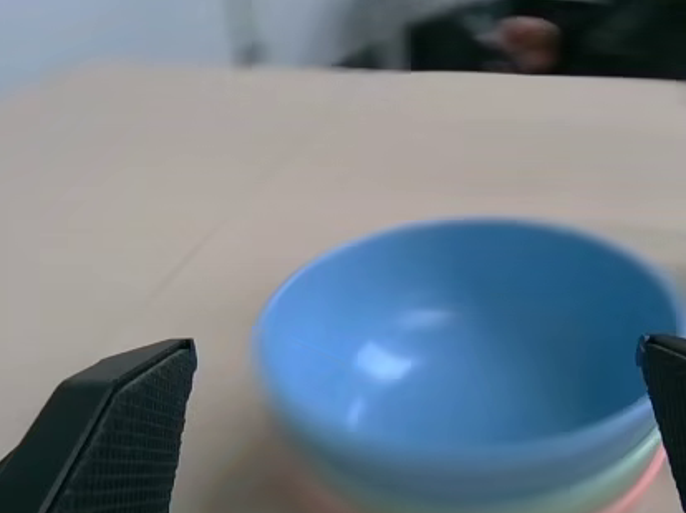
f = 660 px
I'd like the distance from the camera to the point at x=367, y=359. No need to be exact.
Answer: 10 in
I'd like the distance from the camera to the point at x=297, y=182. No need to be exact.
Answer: 20 in
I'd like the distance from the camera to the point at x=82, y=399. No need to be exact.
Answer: 3 in
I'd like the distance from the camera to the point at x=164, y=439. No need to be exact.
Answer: 3 in
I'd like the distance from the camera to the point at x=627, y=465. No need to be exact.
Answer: 7 in
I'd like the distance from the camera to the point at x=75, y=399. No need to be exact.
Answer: 3 in
